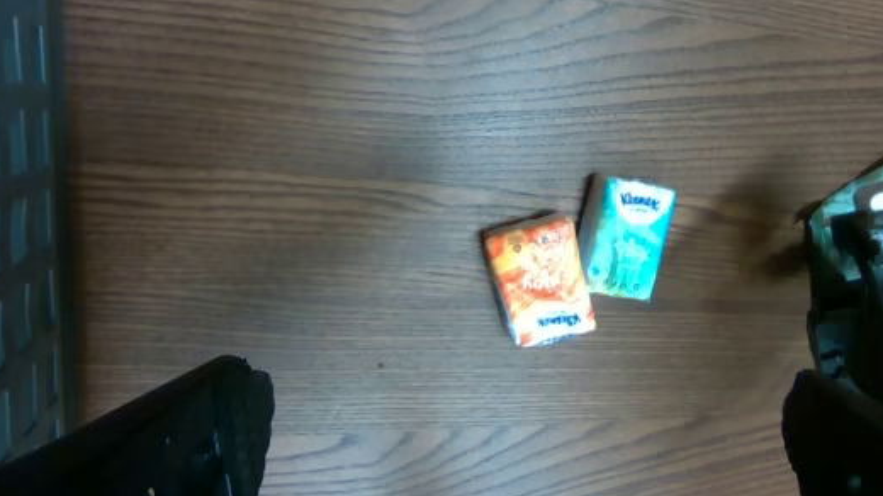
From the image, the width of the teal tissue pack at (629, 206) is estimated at 52 millimetres.
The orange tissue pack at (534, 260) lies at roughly 327 millimetres from the camera.
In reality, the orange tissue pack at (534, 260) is 52 millimetres wide.
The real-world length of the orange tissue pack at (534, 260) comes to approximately 76 millimetres.
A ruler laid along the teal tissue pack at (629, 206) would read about 74 millimetres.
